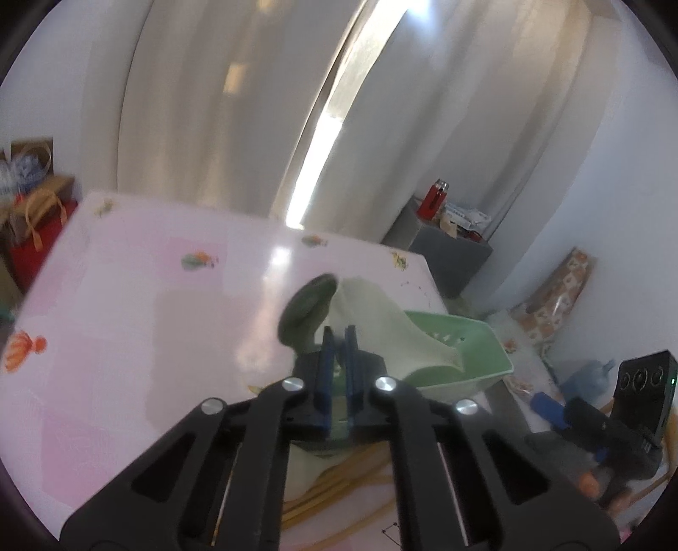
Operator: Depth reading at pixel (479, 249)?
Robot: 1173 millimetres
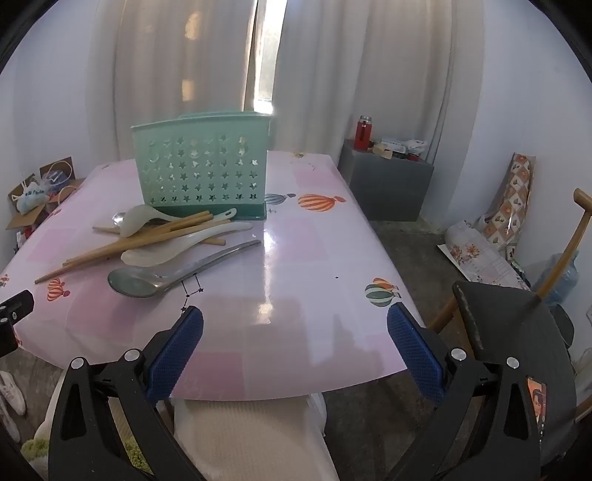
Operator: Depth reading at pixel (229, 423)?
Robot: 118 millimetres
